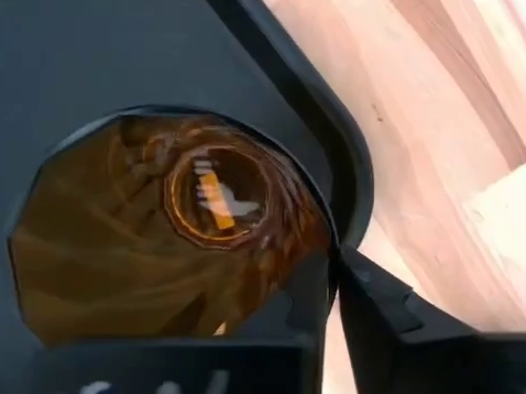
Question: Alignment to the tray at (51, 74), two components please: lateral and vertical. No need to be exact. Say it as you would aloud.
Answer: left fifteen centimetres / up five centimetres

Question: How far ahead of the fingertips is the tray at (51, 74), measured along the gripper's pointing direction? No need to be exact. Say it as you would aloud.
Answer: twelve centimetres

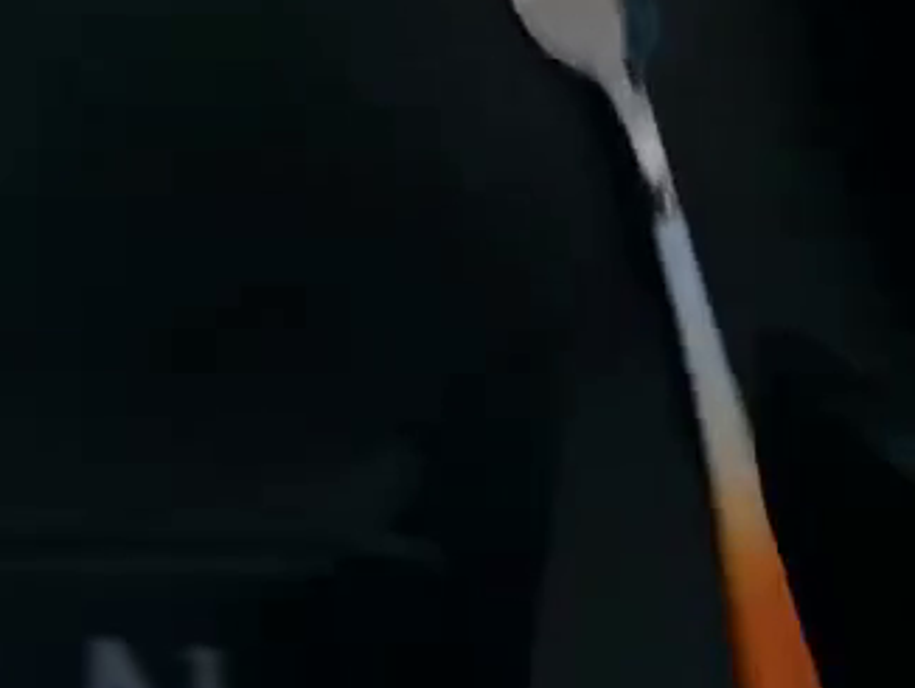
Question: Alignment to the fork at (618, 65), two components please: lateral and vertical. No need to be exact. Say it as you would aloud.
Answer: left zero centimetres / up three centimetres

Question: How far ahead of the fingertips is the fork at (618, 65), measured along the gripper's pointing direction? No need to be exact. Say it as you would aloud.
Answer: four centimetres

